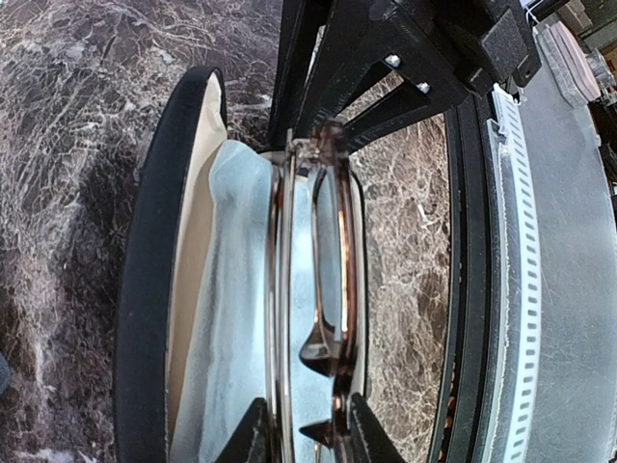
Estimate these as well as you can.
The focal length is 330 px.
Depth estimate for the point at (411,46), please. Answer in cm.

Looks like 8.9 cm.

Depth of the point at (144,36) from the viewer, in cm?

It's 14.7 cm away.

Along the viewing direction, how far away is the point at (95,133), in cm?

Estimated at 12.7 cm.

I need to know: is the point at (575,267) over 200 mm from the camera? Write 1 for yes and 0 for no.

1

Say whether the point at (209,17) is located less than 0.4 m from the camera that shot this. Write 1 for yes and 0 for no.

1

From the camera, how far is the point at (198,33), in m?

Estimated at 0.160 m.

